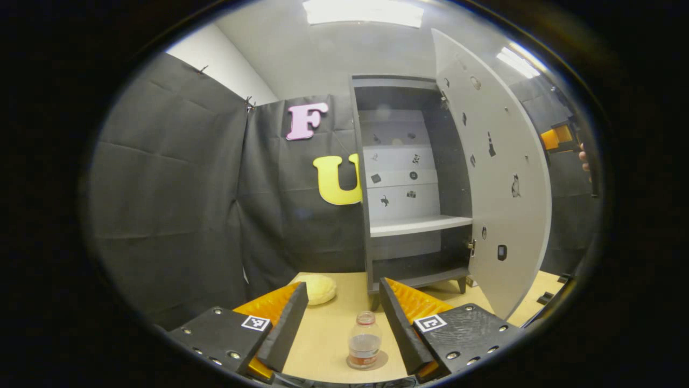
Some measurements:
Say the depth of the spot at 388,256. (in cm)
71.7

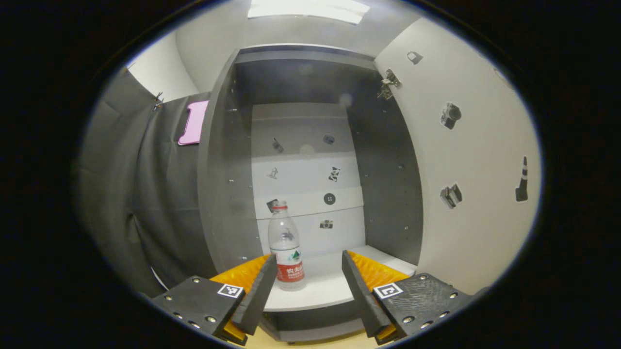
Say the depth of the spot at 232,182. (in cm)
28.3

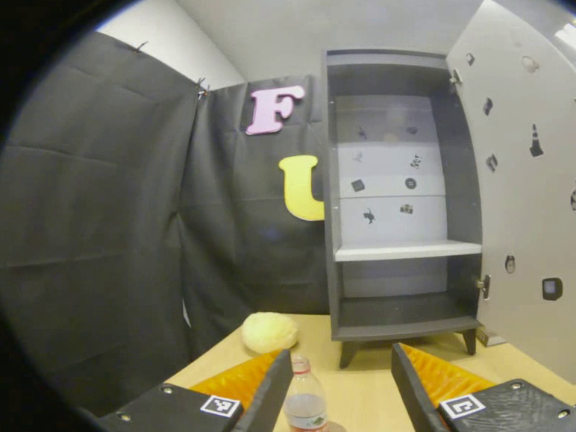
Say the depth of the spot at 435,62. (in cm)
47.8

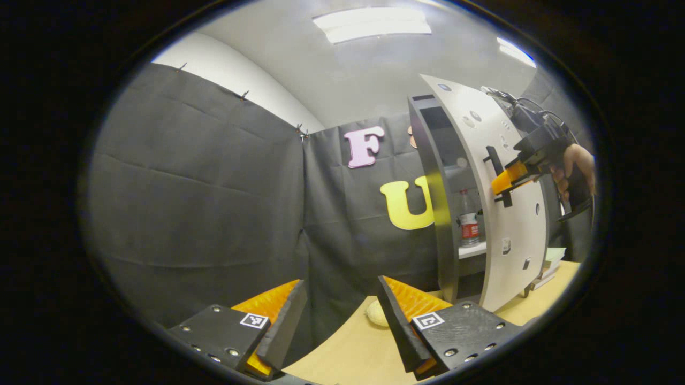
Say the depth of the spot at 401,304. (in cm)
9.3

